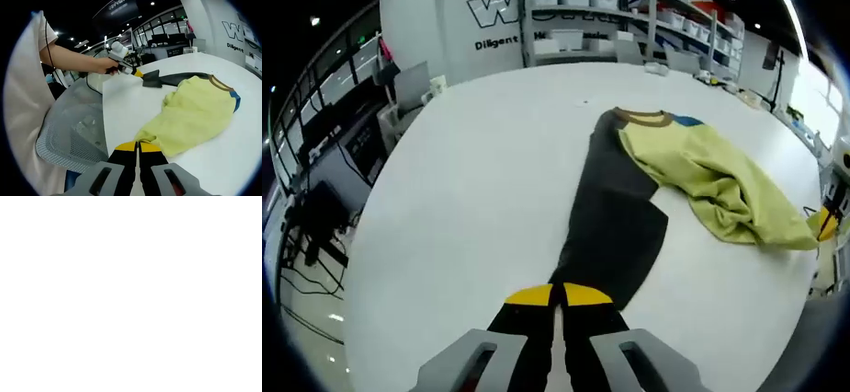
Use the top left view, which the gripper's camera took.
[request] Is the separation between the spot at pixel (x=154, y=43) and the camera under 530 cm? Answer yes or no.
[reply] yes
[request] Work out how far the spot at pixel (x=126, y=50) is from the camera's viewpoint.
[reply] ~31.5 cm
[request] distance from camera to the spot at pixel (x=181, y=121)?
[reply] ~17.7 cm
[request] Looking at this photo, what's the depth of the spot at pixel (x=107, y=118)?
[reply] ~28.9 cm
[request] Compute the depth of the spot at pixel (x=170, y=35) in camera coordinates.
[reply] ~266.7 cm
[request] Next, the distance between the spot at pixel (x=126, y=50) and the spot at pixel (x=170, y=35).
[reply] ~385.7 cm
